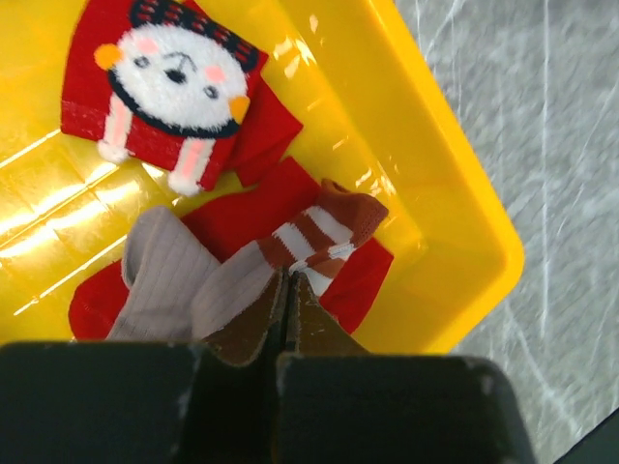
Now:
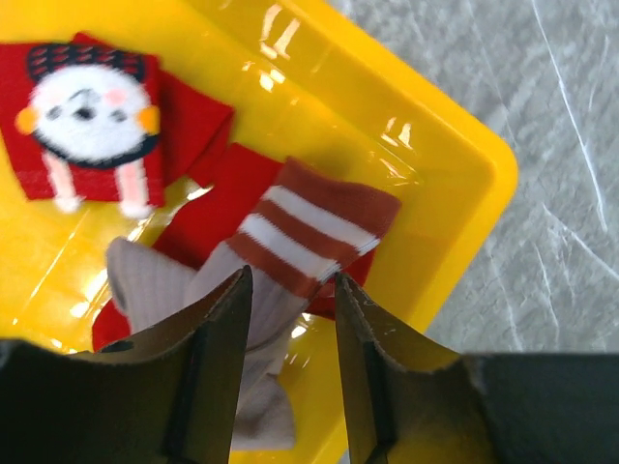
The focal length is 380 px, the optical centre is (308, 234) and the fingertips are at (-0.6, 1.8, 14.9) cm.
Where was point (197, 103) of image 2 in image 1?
[276, 111]
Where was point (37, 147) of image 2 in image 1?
[108, 85]
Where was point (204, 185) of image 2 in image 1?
[246, 184]
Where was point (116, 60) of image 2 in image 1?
[228, 42]
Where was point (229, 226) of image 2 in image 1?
[261, 228]
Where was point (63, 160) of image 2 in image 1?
[129, 110]
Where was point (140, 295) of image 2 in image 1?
[157, 270]
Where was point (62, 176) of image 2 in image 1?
[121, 124]
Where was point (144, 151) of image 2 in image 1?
[221, 134]
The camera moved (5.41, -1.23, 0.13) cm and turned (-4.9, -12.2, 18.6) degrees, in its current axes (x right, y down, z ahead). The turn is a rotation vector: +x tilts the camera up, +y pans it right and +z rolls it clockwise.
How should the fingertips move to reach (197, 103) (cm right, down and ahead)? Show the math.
Same point in image 1: (276, 111)
Lens distortion: small
Without the rotation = (276, 111) rotated by (4.9, 12.2, -18.6) degrees = (312, 79)
Shift in x = 312 - 197 = 115 px
Pixels from centre = 312 - 308 = 4 px
Depth = (focal length * move right - pixels from centre * move ahead) / shift = (380 * 5.41 - 4 * 0.13) / 115 = (2055.8 - 0.52) / 115 = 2055.28 / 115 = 17.9 cm
Right of the camera = (x - centre x) * depth / focal length = (197 - 308) * 17.9 / 380 = -5.2 cm
Down from the camera = (y - centre y) * depth / focal length = (103 - 234) * 17.9 / 380 = -6.2 cm
Offset = (right, down, depth) - fingertips = (-5.2, -6.2, 17.9) - (-0.6, 1.8, 14.9) = (-4.6, -8.0, 3.0) cm
If I closed now, would that point be between the fingertips? no
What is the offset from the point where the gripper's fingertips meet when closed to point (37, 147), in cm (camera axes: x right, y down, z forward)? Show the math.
Same point in image 1: (108, 85)
Lens distortion: small
Without the rotation = (108, 85) rotated by (4.9, 12.2, -18.6) degrees = (159, 118)
Shift in x = 159 - 37 = 122 px
Pixels from centre = 159 - 308 = -149 px
Depth = (focal length * move right - pixels from centre * move ahead) / shift = (380 * 5.41 - (-149) * 0.13) / 122 = (2055.8 - (-19.37)) / 122 = 2075.17 / 122 = 17.0 cm
Right of the camera: about -12.3 cm
Down from the camera: about -4.0 cm
Offset = (right, down, depth) - fingertips = (-12.3, -4.0, 17.0) - (-0.6, 1.8, 14.9) = (-11.7, -5.8, 2.1) cm
If I closed now, would that point be between the fingertips? no
